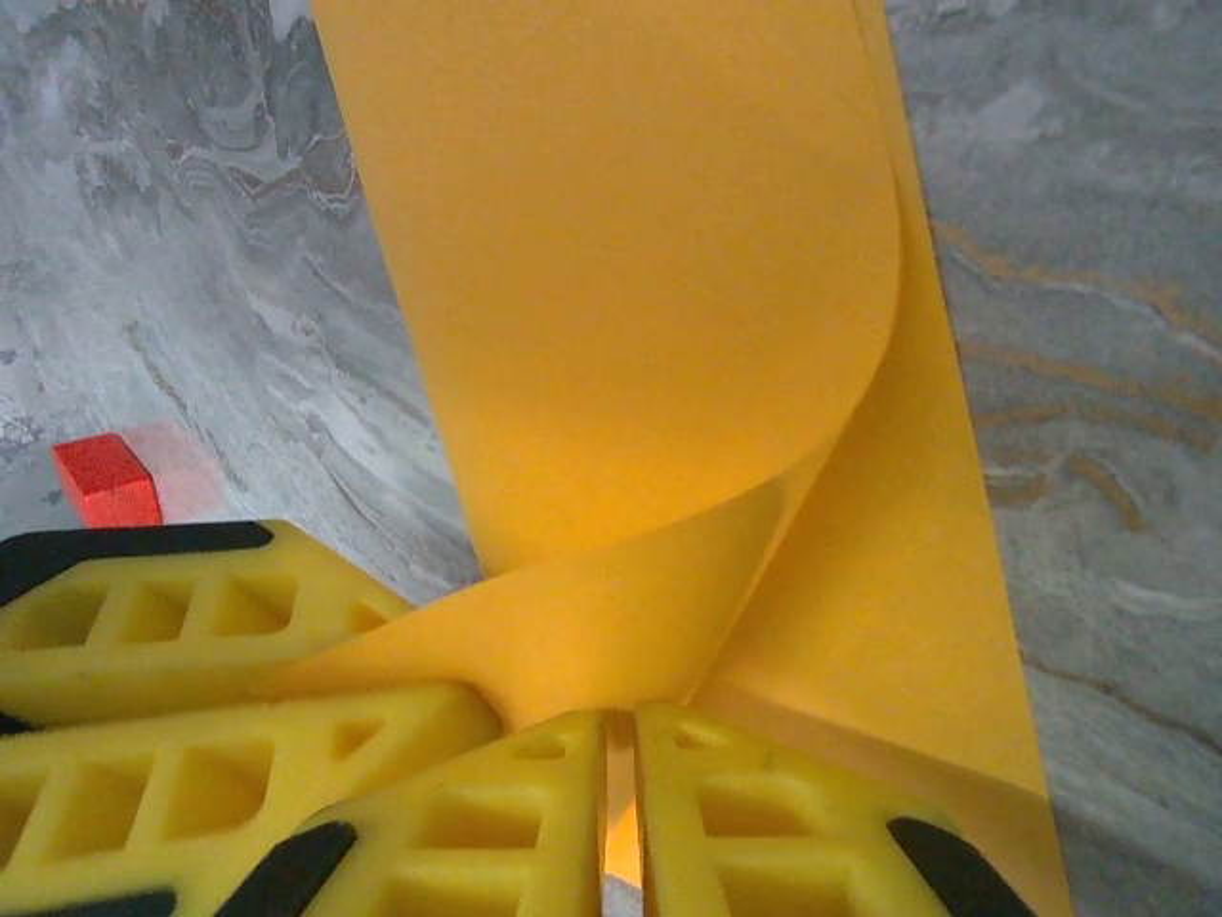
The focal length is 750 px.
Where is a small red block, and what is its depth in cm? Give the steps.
Location: (107, 486)
Edge pixels: (66, 494), (150, 474)
Apparent span = sqrt((150 - 66)^2 + (494 - 474)^2) = 86 px
True span: about 4.3 cm
Distance from the camera = focal length * true span / apparent span = 750 * 4.3 / 86 = 37.5 cm
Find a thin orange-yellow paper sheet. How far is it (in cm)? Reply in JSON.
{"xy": [646, 205], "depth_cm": 9.6}
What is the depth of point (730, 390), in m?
0.094
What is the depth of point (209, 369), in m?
0.249
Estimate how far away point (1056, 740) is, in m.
0.077
